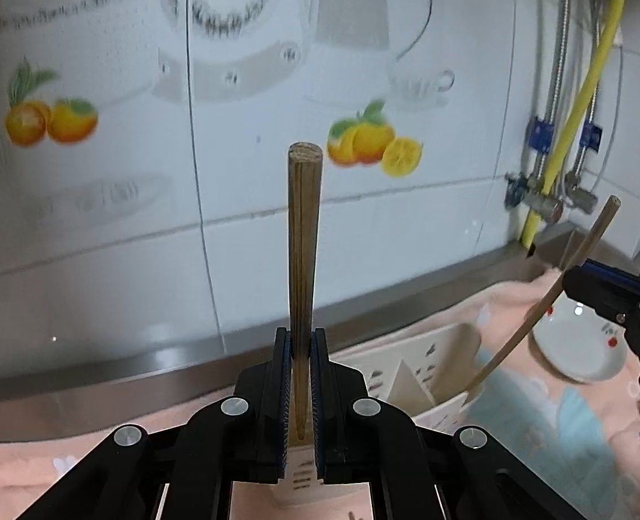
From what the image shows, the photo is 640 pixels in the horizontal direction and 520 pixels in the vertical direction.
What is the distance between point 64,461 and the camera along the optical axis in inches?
9.22

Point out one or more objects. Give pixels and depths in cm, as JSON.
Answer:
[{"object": "white tiled wall", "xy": [241, 237], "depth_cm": 25.9}]

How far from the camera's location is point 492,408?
356 millimetres

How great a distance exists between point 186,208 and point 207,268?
5.4 cm

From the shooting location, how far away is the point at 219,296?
27.7 centimetres

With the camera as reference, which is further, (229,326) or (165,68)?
(229,326)

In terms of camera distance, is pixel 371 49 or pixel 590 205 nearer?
pixel 371 49

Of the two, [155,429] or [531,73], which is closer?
[155,429]

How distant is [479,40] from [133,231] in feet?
1.140

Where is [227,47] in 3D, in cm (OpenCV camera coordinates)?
(-5.6, -13.3, 18.1)

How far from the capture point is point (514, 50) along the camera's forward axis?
0.934ft

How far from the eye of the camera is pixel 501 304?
0.457 metres

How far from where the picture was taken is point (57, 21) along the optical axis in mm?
119

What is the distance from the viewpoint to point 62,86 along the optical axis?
14.3cm

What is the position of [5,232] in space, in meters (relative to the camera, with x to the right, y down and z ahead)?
(-0.215, -0.017, 0.163)

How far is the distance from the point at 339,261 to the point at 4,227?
28.1 cm

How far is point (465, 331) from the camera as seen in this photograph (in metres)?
0.280

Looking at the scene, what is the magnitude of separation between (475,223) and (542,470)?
31.1 cm
